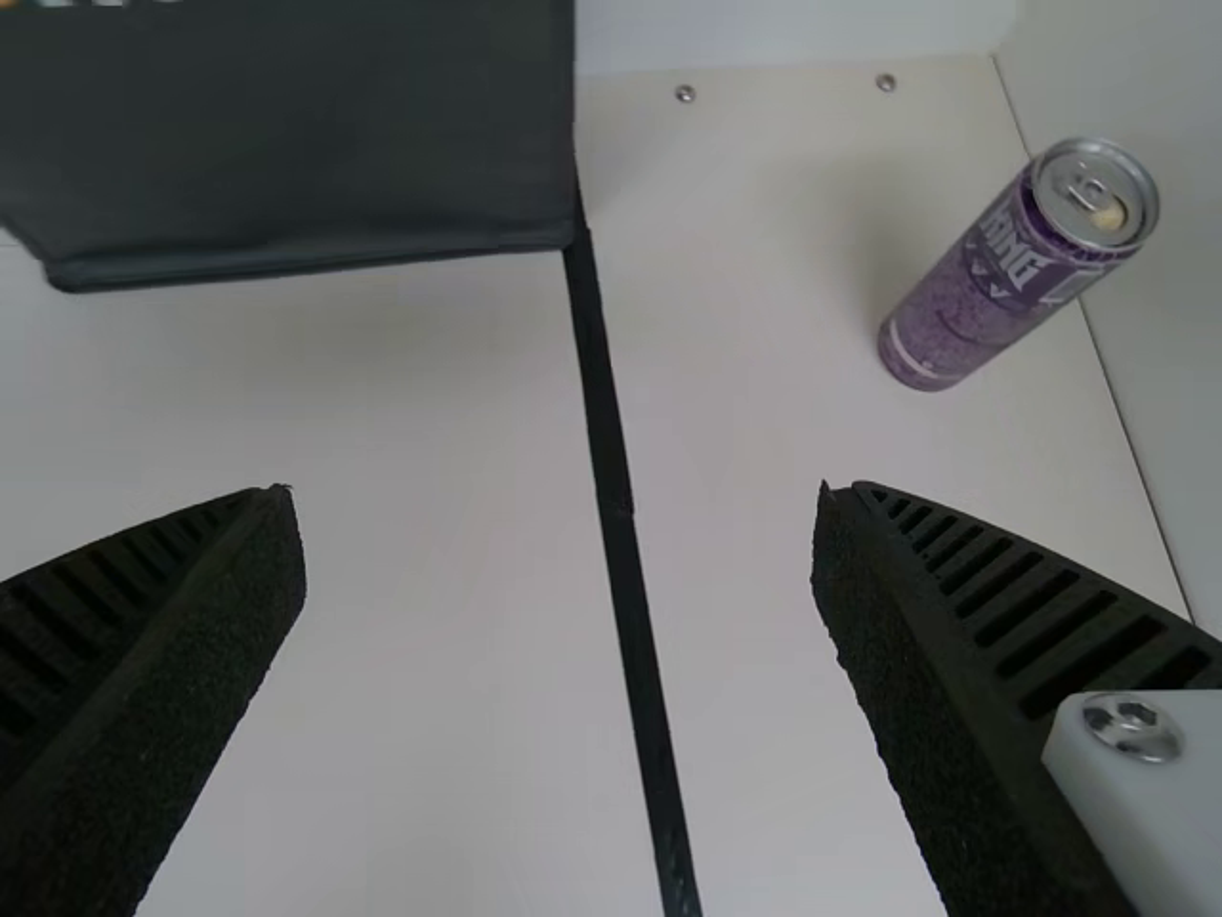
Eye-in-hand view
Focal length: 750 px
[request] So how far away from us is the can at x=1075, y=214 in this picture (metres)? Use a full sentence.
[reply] Looking through the camera, the can at x=1075, y=214 is about 0.302 metres away.
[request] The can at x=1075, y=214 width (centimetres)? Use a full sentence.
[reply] The width of the can at x=1075, y=214 is 5.5 centimetres.
